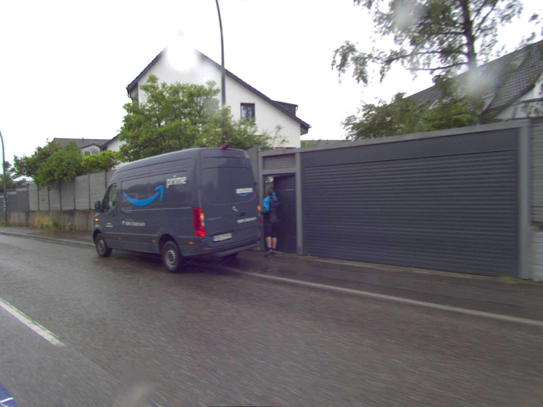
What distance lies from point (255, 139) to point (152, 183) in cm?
373

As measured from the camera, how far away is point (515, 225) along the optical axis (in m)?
6.19

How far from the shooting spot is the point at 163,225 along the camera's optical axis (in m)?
7.42

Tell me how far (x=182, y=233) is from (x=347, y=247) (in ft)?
12.6

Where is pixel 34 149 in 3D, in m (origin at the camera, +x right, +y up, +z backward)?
(-14.54, 3.22, -19.77)

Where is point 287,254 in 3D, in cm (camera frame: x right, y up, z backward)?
(41, -132, -903)

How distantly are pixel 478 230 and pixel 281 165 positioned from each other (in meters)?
4.62

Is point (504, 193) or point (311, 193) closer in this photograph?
point (504, 193)

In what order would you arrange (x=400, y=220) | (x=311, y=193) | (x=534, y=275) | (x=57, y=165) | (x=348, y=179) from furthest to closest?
(x=57, y=165) > (x=311, y=193) > (x=348, y=179) > (x=400, y=220) > (x=534, y=275)

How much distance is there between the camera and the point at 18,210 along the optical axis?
23997 millimetres

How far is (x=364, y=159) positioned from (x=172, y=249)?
474 centimetres

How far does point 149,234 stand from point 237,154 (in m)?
2.75

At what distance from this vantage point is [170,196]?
287 inches

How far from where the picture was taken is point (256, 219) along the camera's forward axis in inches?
306

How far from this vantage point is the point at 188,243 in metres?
6.88

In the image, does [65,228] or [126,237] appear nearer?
[126,237]

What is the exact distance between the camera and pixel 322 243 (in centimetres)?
845

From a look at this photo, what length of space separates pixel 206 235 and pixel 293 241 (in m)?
2.96

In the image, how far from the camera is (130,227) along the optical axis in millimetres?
8327

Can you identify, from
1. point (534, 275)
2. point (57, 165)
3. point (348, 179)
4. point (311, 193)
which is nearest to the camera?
point (534, 275)

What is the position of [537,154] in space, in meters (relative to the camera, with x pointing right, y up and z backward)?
(4.43, 0.80, -6.01)

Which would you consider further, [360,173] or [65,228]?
[65,228]

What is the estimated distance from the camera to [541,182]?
600cm
